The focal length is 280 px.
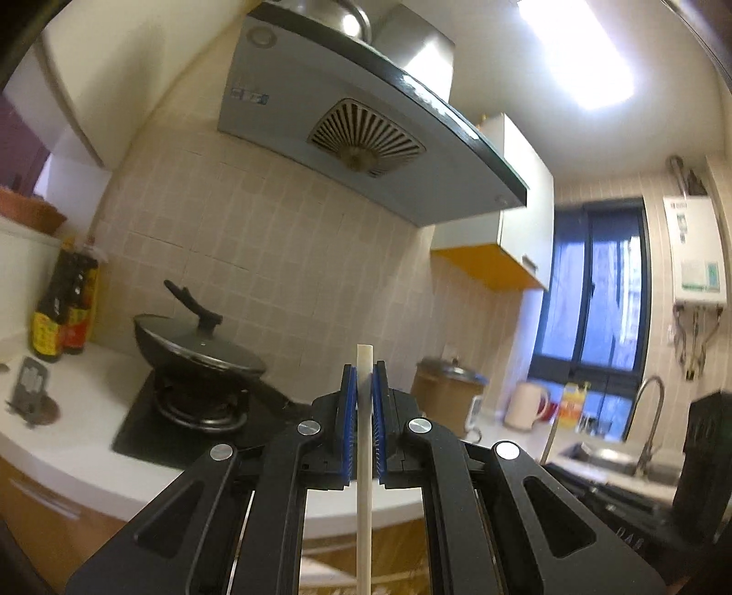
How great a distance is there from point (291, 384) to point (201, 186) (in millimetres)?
707

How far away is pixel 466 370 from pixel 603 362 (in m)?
0.991

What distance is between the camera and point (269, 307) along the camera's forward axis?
85.3 cm

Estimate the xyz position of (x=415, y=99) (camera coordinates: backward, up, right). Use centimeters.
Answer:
(-49.8, 45.6, 11.1)

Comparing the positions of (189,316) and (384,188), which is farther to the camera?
(384,188)

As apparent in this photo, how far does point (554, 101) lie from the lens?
85.1 cm

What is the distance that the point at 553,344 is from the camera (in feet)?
4.588

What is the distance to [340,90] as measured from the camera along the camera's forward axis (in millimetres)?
527

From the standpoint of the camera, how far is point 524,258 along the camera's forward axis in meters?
1.012

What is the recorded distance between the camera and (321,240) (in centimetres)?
93.3

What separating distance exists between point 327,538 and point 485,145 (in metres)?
0.911

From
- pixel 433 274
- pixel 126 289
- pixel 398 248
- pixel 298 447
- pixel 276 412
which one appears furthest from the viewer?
pixel 433 274

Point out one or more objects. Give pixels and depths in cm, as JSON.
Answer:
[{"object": "stove", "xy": [192, 412], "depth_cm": 45.0}, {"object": "chopstick", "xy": [365, 440], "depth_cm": 11.8}]

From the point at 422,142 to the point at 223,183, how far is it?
0.603m

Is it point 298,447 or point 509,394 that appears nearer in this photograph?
point 298,447

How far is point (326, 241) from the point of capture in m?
0.940

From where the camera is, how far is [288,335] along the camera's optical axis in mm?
890

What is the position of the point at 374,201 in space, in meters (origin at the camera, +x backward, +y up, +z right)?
(-1.031, 0.395, 0.038)
